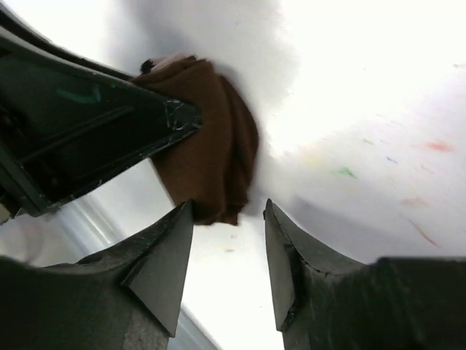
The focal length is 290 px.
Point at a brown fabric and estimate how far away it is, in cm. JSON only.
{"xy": [207, 169], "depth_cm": 14.6}
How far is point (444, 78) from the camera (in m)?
0.105
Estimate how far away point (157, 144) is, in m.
0.138
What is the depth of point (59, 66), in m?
0.112
